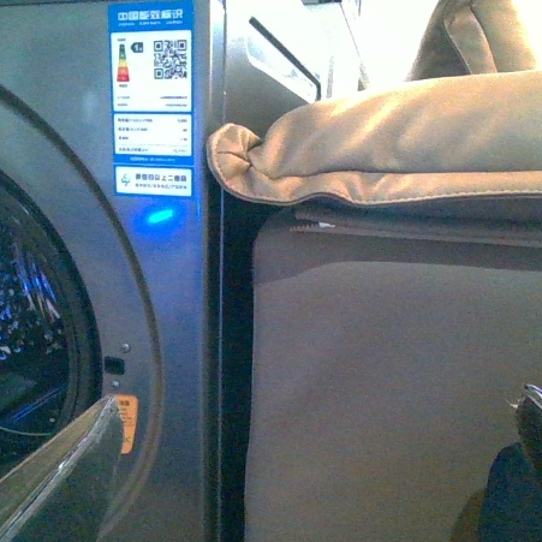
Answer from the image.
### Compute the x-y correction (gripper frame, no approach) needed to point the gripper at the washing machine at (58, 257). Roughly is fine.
Left 194 mm; down 112 mm.

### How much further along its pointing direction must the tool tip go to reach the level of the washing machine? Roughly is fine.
About 302 mm.

